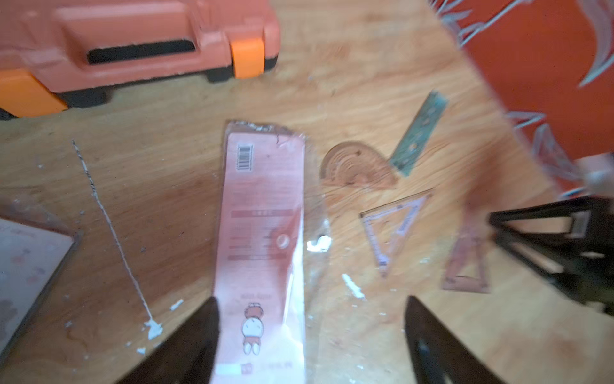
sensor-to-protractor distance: 245 mm
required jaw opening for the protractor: 52 mm
